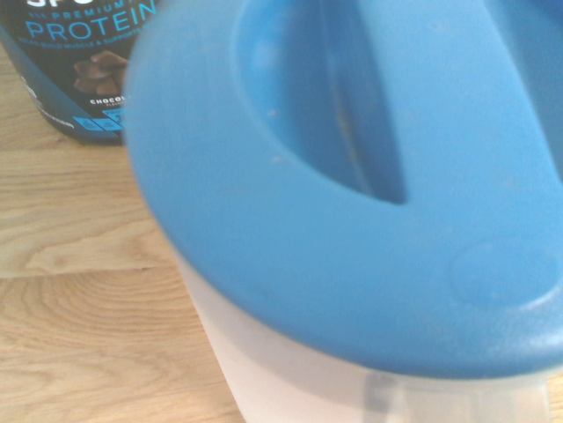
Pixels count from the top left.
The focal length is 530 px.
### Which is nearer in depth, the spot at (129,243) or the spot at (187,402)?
the spot at (187,402)

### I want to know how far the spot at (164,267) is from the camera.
~350 millimeters

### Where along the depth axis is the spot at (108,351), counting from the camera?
~322 millimeters

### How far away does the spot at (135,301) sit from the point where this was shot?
~338 millimeters

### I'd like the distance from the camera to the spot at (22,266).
~348 millimeters

